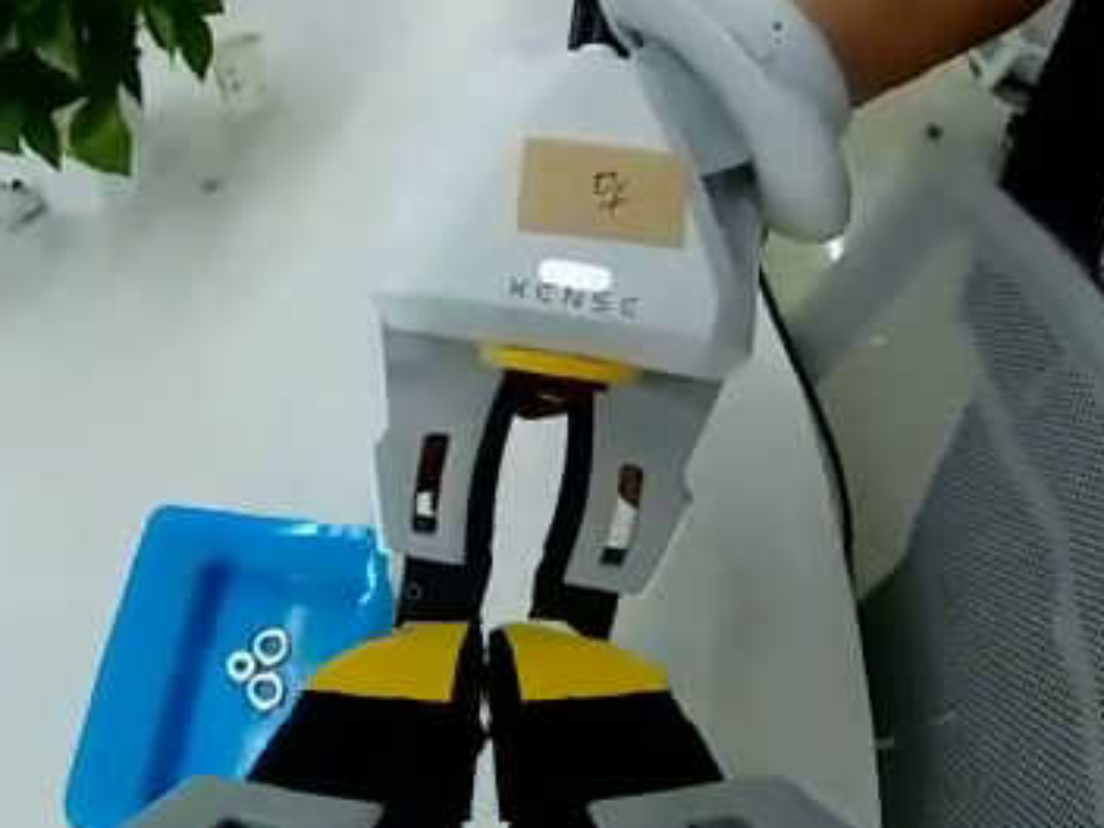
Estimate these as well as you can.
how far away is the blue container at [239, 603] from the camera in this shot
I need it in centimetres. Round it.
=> 30
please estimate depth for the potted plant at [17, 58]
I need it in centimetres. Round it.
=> 40
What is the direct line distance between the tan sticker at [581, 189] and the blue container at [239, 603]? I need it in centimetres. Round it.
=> 30
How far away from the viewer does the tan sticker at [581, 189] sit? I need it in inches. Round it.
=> 4
